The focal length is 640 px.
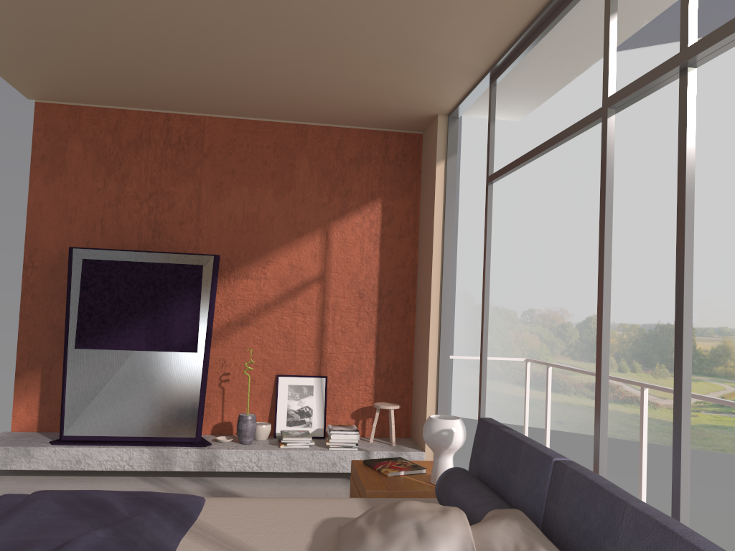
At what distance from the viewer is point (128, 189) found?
5671 millimetres

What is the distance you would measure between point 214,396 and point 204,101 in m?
2.58

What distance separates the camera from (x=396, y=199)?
601cm

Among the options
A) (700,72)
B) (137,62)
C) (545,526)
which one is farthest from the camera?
(700,72)

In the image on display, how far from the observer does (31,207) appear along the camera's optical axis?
5.55 m

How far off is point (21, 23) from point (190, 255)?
206cm

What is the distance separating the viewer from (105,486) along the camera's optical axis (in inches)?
193

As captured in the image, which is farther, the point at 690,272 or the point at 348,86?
the point at 348,86

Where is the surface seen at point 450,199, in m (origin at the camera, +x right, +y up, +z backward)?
(0.71, 0.65, -5.45)

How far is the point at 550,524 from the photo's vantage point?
6.97ft

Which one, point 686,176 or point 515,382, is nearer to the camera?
point 686,176

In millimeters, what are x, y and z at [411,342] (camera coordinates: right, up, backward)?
(414, -629, -5965)

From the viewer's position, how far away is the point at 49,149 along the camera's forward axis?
18.4 ft

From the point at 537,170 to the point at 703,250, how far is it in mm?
5939

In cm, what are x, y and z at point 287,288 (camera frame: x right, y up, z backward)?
(-73, -12, -583)

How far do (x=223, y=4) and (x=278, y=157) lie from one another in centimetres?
226

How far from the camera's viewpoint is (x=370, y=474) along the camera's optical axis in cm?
341

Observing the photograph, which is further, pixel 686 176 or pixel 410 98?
pixel 410 98

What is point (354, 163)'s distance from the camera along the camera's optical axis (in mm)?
5968

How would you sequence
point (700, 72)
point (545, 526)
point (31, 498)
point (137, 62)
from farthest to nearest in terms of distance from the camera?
point (700, 72)
point (137, 62)
point (31, 498)
point (545, 526)

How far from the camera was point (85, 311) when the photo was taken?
17.0ft

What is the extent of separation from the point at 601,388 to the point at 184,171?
14.0 ft

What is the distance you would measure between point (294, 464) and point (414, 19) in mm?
3489
